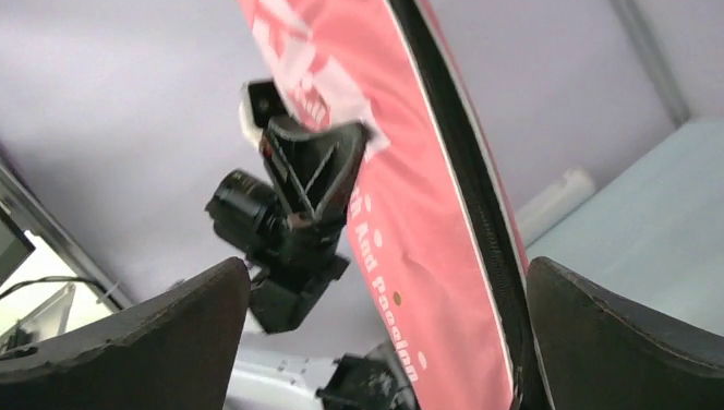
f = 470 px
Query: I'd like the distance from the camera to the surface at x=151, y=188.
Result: Around 0.743 m
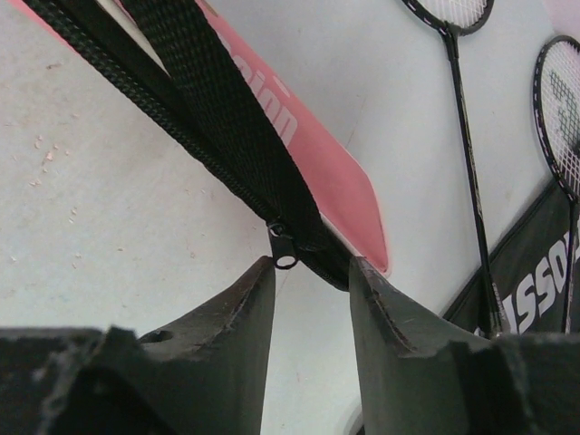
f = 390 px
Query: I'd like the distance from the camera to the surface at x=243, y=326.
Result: Around 0.089 m
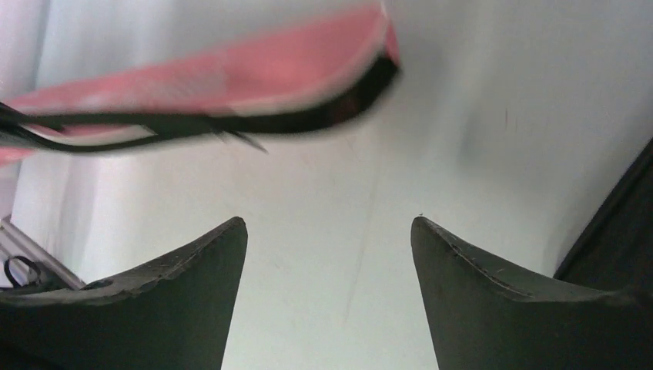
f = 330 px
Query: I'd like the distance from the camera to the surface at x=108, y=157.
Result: Around 0.400 m
